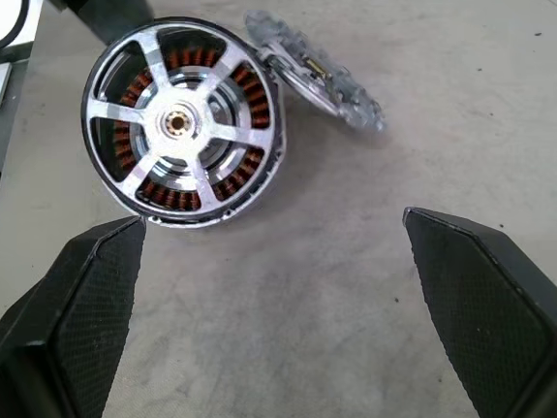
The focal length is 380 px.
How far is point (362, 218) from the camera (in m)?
0.17
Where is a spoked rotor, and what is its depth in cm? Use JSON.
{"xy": [180, 123], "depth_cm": 15.6}
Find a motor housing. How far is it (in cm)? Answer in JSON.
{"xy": [262, 163], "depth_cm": 15.5}
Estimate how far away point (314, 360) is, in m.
0.14
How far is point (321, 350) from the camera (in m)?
0.14
